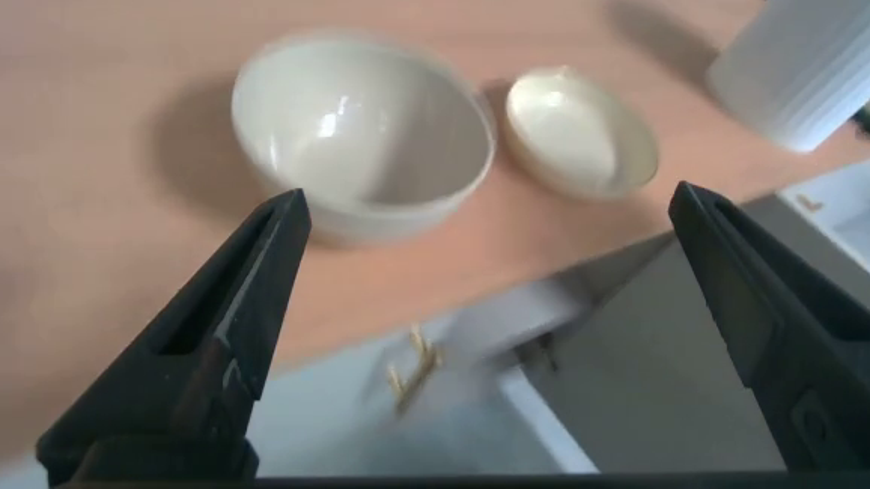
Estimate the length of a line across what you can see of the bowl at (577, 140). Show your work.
True span ≈ 13.3 cm
Edge pixels: (512, 85), (634, 187)
Span in the image = √((634 − 512)² + (187 − 85)²) = 159 px
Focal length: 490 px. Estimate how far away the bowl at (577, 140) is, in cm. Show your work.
Depth = focal length × true span ÷ span in the image = 490 × 13.3 ÷ 159 = 41.0 cm
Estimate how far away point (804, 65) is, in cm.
49.9
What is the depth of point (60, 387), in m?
0.192
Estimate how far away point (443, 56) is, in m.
0.454
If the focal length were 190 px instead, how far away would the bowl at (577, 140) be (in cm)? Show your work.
Depth = focal length × true span ÷ span in the image = 190 × 13.3 ÷ 159 = 15.9 cm
